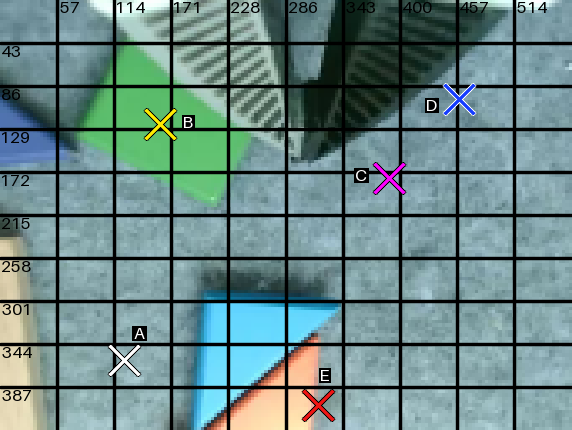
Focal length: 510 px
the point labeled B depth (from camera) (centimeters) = 11.9
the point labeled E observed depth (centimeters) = 13.7
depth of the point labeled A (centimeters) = 12.8
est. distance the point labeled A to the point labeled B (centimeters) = 5.9
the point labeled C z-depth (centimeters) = 13.8
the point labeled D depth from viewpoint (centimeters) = 14.0
